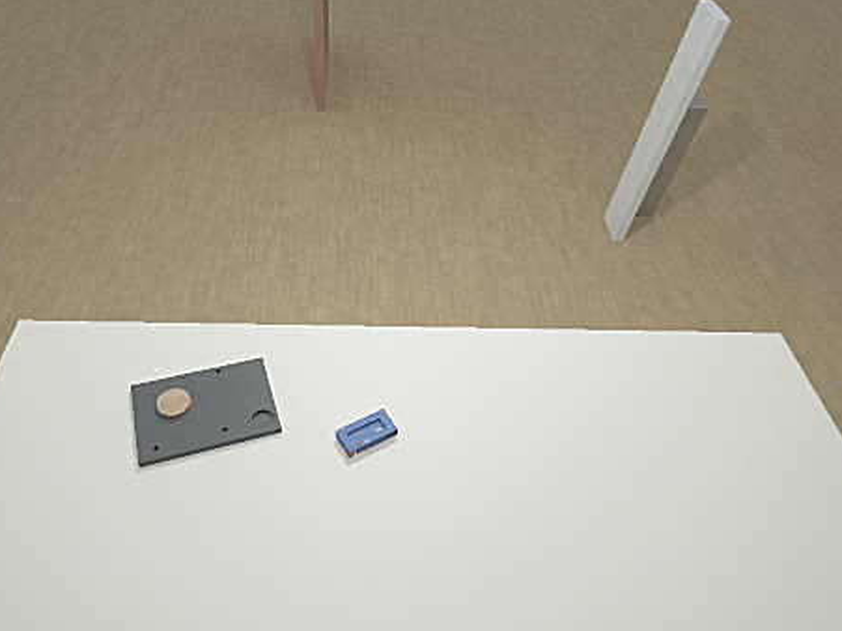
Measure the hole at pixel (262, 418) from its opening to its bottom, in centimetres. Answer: Around 0.6 cm
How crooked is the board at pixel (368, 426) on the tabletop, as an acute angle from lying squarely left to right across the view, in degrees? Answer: Around 33°
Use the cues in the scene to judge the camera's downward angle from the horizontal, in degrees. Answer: Around 47°
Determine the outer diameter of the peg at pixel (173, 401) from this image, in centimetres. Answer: Around 4.1 cm
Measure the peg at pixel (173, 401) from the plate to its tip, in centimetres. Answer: Around 0.8 cm
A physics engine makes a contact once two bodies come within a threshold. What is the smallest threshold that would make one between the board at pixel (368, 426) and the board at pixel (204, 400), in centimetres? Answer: Around 6.7 cm
